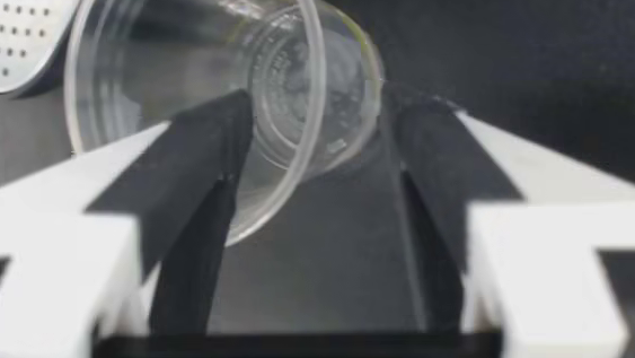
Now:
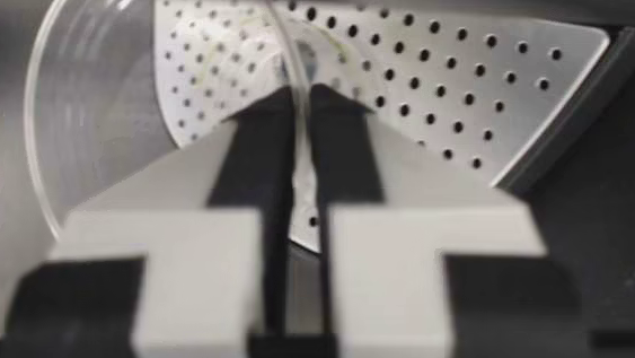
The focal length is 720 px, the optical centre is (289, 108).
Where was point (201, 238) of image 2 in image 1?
out of view
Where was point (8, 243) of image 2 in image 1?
out of view
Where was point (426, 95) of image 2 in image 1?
out of view
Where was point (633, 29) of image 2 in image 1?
out of view
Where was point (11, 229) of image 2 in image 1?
out of view
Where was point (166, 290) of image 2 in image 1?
out of view
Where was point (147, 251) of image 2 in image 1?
out of view
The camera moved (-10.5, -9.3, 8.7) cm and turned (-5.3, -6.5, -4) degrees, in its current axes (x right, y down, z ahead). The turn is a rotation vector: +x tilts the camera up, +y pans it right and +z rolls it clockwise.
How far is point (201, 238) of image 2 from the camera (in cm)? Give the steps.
Match in image 1: out of view, so can't triangulate
Depth by eye: about 6.7 cm
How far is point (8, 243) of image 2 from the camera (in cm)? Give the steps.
Match in image 1: out of view, so can't triangulate
Depth by eye: about 41.7 cm
